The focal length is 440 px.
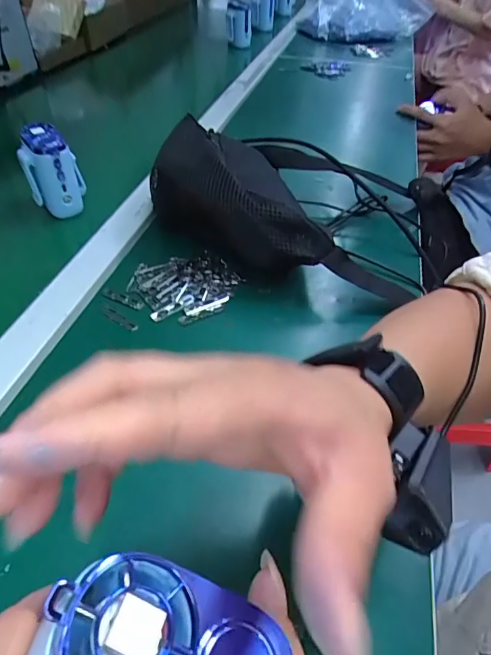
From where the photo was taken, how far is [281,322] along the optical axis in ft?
1.33

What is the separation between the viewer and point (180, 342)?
1.272ft

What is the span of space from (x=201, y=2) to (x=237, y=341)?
197.5cm

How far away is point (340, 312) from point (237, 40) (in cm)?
101.4

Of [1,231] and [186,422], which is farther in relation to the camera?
[1,231]

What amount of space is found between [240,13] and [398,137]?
57.1cm

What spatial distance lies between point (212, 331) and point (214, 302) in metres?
0.03

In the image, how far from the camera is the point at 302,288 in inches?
16.42

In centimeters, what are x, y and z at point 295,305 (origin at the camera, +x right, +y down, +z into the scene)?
(4.8, -2.1, 41.7)

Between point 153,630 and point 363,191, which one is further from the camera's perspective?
point 363,191

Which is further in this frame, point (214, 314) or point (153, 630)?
point (214, 314)

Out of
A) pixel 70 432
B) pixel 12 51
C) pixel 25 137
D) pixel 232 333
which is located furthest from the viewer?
pixel 12 51

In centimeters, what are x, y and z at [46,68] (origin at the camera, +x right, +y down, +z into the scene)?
(-41.6, -54.2, 92.4)

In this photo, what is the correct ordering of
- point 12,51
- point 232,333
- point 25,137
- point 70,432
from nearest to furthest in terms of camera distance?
point 70,432, point 232,333, point 25,137, point 12,51

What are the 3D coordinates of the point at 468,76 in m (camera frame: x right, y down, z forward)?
(0.709, -0.797, 1.405)

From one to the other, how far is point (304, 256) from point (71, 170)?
279 millimetres

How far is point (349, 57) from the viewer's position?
925mm

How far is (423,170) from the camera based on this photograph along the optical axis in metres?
0.79

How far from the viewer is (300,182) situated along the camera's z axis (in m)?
0.54

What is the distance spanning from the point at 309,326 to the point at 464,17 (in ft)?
4.44

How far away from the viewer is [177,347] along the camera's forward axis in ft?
1.27

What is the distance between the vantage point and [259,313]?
0.41 metres

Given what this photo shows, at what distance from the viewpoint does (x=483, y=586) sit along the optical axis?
328 millimetres
